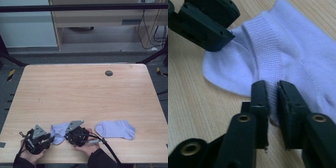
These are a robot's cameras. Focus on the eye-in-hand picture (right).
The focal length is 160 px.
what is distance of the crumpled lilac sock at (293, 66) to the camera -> 9.9 centimetres
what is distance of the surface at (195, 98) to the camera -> 12.2 centimetres
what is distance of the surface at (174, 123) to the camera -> 11.4 centimetres
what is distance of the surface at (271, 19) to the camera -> 9.4 centimetres
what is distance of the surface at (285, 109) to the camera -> 7.7 centimetres
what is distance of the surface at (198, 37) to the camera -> 11.3 centimetres
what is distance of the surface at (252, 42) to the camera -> 9.3 centimetres
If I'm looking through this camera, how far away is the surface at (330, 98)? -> 8.9 centimetres
